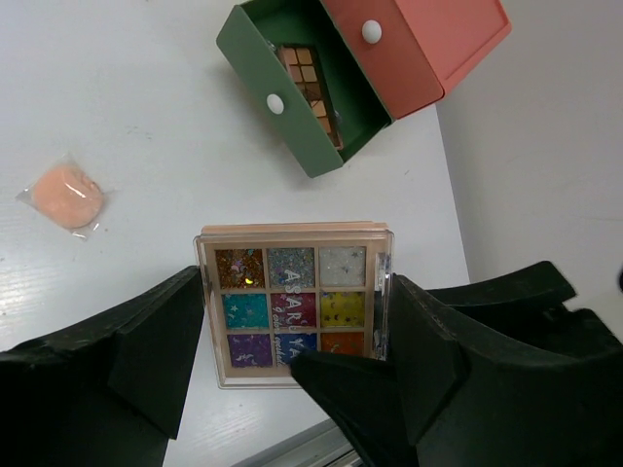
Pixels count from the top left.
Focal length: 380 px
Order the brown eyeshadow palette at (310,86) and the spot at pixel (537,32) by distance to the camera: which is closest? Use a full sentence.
From the camera's viewpoint, the closer of the brown eyeshadow palette at (310,86) and the spot at pixel (537,32) is the brown eyeshadow palette at (310,86).
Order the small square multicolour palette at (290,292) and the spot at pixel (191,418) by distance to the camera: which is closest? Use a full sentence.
From the camera's viewpoint, the closer of the small square multicolour palette at (290,292) and the spot at pixel (191,418) is the small square multicolour palette at (290,292).
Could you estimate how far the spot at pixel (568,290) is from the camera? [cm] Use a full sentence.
In this image, the depth of the spot at pixel (568,290) is roughly 16.9 cm.
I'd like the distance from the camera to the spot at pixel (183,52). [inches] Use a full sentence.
The distance between the lens and the spot at pixel (183,52) is 18.3 in.
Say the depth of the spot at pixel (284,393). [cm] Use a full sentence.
The spot at pixel (284,393) is at a depth of 47.7 cm.
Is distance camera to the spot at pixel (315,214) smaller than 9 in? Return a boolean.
False
